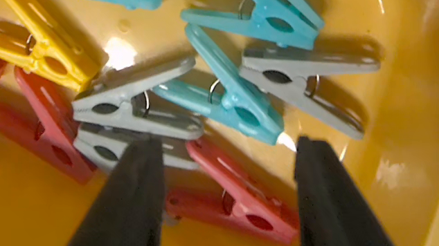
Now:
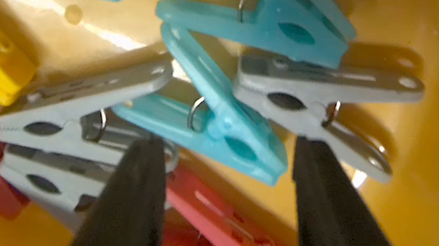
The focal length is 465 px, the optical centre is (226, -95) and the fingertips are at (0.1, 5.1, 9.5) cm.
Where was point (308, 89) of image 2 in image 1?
[292, 66]
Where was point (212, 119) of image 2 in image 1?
[225, 94]
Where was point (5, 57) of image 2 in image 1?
[78, 57]
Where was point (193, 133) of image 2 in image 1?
[211, 106]
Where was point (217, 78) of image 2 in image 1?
[226, 63]
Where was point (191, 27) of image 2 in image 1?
[206, 26]
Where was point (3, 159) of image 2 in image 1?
[78, 135]
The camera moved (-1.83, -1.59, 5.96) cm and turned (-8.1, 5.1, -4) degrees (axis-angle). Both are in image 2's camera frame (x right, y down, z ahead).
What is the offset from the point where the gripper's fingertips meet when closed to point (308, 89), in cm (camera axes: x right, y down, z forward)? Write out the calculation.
Same point in image 1: (292, 66)
Lens distortion: small
With the camera's turn undone = (292, 66) rotated by (8.1, -5.1, 4) degrees = (240, -3)
Shift in y = -3 - 89 = -92 px
Pixels from centre = -3 - (-95) = 92 px
Depth = (focal length * move down - pixels from centre * move ahead) / shift = (465 * (-1.59) - 92 * 5.96) / (-92) = (-739.35 - 548.32) / (-92) = -1287.67 / (-92) = 14.0 cm
Right of the camera ≈ 2.5 cm
Down from the camera ≈ 5.2 cm
Offset = (right, down, depth) - fingertips = (2.5, 5.2, 14.0) - (0.1, 5.1, 9.5) = (2.4, 0.1, 4.5) cm
Between the fingers? no
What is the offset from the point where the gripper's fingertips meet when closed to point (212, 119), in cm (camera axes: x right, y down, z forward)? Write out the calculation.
Same point in image 1: (225, 94)
Lens distortion: small
With the camera's turn undone = (225, 94) rotated by (8.1, -5.1, 4) degrees = (174, 20)
Shift in y = 20 - 119 = -99 px
Pixels from centre = 20 - (-95) = 115 px
Depth = (focal length * move down - pixels from centre * move ahead) / shift = (465 * (-1.59) - 115 * 5.96) / (-99) = (-739.35 - 685.4) / (-99) = -1424.75 / (-99) = 14.4 cm
Right of the camera ≈ -0.4 cm
Down from the camera ≈ 6.2 cm
Offset = (right, down, depth) - fingertips = (-0.4, 6.2, 14.4) - (0.1, 5.1, 9.5) = (-0.5, 1.1, 4.9) cm
Between the fingers? no
